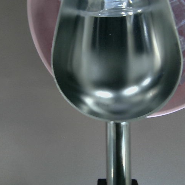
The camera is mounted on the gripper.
Depth estimate for the scoop at <116, 69>, please. No need to be exact.
=> Roughly 6 in.
Is pixel <33, 118> located more distant from the camera compared to pixel <167, 107>? Reply YES or NO.
=> YES
Find the distance between pixel <108, 111> and the camera. No need to be exact.
=> I'd estimate 5 in.
What is the depth value of pixel <43, 113>? No need to be exact.
=> That's 10 in.
What's the camera depth reading for pixel <135, 109>? No need to be exact.
=> The depth is 5 in.
Estimate depth: pixel <127, 177>. No need to be exact.
=> I'd estimate 5 in.
Tell me the distance between pixel <33, 118> and pixel <167, 107>. No need to be exact.
=> About 7 in apart.
